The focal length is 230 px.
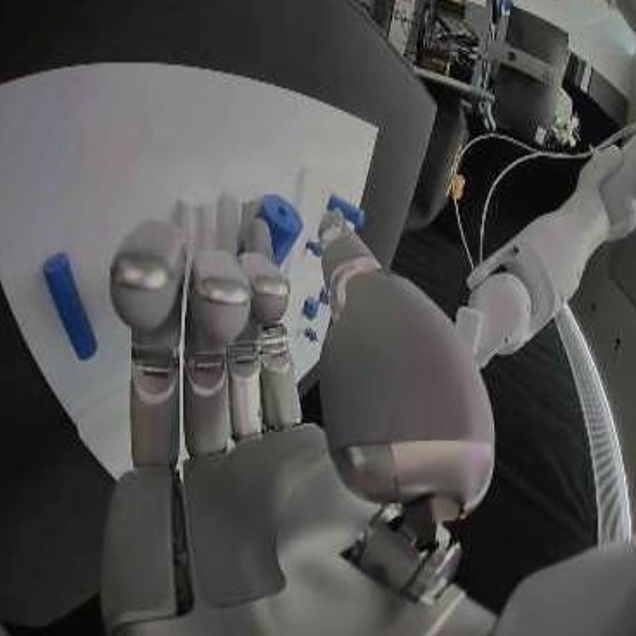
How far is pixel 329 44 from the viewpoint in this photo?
146mm

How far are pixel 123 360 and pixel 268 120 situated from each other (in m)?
0.176

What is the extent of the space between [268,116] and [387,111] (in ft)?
0.763

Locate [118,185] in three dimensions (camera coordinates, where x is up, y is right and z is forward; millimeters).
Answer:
(53, -103, 83)

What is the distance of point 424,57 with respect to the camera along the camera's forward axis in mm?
848

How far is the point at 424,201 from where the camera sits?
47.47 inches

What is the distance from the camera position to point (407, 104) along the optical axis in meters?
0.318

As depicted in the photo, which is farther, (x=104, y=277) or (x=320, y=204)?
(x=320, y=204)

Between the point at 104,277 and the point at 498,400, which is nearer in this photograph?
the point at 104,277

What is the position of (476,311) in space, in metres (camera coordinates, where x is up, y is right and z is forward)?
(0.002, 0.186, 0.239)

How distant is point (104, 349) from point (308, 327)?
274 millimetres

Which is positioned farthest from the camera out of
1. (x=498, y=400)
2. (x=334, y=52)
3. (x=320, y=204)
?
(x=498, y=400)

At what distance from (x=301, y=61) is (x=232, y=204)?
109mm

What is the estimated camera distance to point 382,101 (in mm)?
254

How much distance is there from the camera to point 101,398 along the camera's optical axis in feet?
0.400

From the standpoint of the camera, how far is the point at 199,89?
0.092 metres

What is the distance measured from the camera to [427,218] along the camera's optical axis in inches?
49.20

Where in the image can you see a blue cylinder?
(68, 306)
